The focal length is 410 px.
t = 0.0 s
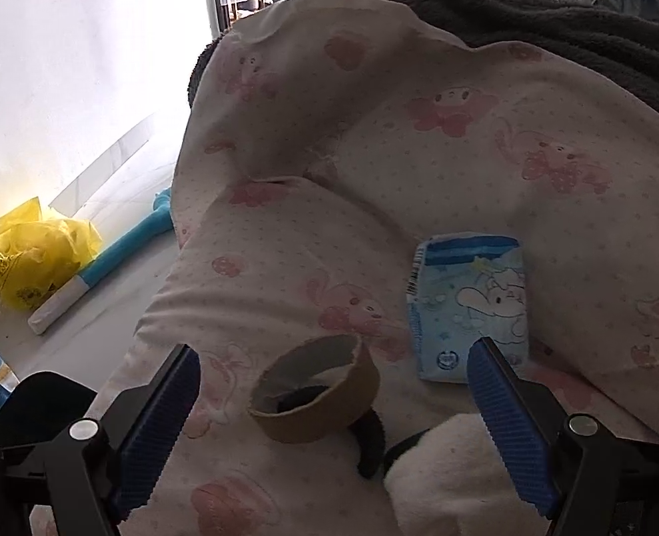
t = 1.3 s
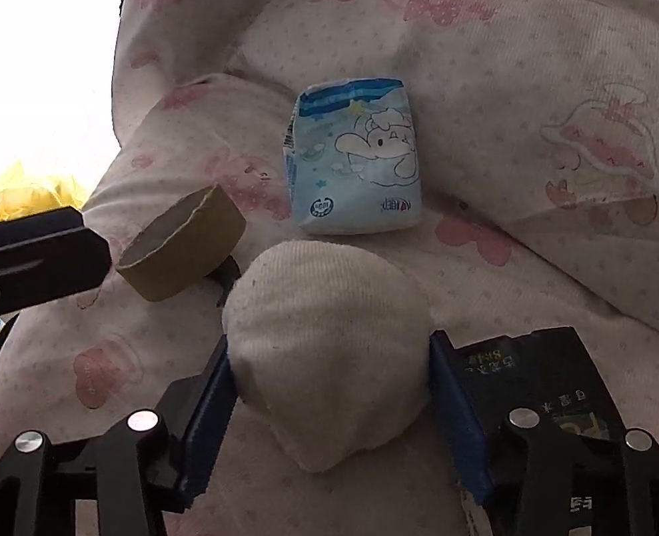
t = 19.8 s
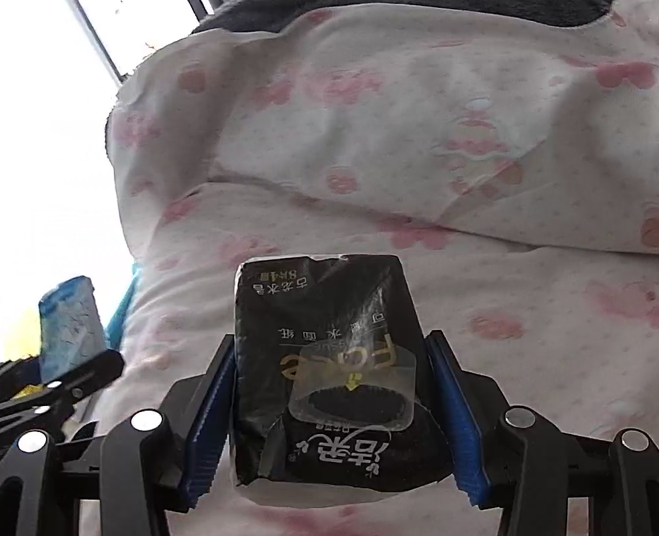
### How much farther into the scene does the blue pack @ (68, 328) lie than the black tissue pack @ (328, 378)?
115 mm

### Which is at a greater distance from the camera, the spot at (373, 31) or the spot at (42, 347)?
The spot at (373, 31)

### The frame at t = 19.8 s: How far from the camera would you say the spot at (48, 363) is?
212 mm

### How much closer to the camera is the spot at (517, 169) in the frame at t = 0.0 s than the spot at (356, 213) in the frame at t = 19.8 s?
94 mm

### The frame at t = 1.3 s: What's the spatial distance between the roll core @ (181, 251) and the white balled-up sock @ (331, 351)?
79 mm

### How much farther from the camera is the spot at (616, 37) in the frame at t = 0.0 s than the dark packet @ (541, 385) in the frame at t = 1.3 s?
103 mm

